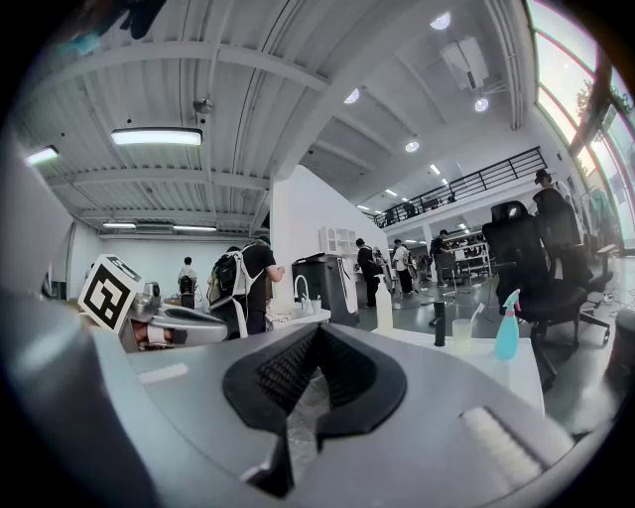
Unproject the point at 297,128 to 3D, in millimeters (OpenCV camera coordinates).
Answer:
(-253, -1329, 1362)

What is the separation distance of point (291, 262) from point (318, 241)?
139.8 centimetres

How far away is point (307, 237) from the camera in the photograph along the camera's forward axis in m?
3.161

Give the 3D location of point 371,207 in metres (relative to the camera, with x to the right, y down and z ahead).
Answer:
(2.796, -2.330, 7.805)

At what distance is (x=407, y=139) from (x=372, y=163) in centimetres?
185.6

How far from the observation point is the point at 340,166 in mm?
6192

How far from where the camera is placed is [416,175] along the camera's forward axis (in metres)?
5.623

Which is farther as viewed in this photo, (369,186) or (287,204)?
(369,186)

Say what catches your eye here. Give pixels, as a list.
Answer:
- cup (463, 336)

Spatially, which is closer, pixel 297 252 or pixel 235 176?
pixel 235 176

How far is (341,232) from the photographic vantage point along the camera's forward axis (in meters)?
3.611

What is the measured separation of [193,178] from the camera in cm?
173.2

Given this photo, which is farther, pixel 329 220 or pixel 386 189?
pixel 386 189

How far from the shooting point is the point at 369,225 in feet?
14.850

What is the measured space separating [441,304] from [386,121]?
641.1cm

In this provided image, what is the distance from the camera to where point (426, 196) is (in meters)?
5.691

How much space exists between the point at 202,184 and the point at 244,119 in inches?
63.11

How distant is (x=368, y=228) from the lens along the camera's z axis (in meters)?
4.441
